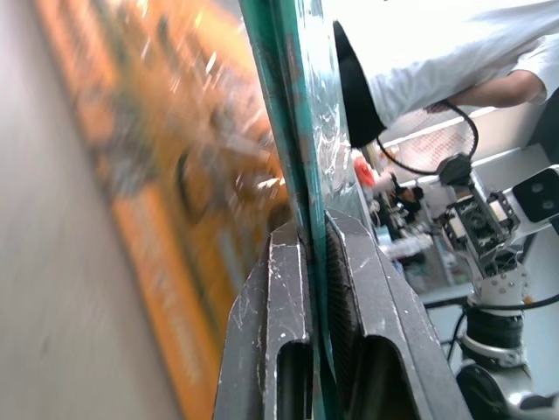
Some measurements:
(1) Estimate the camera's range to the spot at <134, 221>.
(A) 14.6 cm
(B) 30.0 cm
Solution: (A) 14.6 cm
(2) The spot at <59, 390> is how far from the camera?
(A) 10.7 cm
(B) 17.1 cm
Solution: (A) 10.7 cm
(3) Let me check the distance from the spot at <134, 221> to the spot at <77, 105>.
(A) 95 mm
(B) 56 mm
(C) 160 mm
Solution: (B) 56 mm
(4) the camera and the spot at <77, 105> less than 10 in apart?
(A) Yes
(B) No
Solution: (A) Yes
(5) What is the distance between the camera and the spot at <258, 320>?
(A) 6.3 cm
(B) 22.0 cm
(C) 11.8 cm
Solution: (A) 6.3 cm
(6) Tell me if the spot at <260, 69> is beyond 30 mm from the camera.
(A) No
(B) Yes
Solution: (B) Yes
